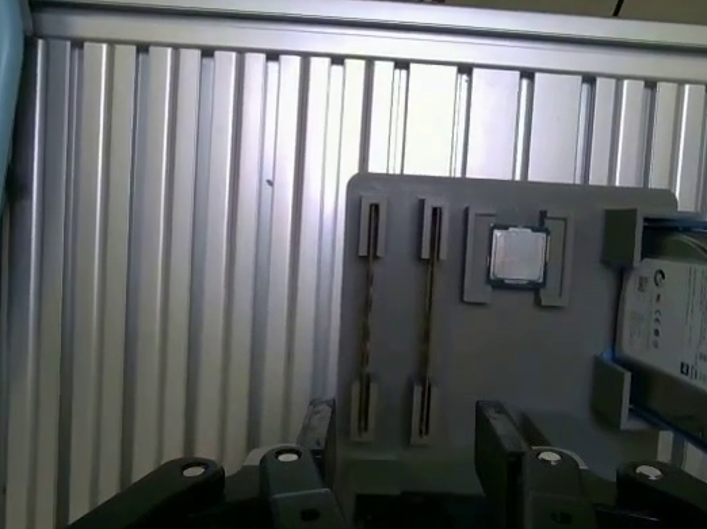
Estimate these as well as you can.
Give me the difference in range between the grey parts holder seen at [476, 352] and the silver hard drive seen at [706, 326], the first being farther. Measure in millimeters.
84
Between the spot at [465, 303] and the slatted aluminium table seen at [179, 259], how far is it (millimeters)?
179
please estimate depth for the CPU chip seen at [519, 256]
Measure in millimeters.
316
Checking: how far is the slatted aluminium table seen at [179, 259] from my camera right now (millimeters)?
335
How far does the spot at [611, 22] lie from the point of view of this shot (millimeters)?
323
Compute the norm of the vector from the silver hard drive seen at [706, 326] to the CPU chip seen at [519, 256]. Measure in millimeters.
102
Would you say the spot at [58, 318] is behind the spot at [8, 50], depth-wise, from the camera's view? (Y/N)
Y
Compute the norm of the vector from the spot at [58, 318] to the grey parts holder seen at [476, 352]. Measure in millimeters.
261
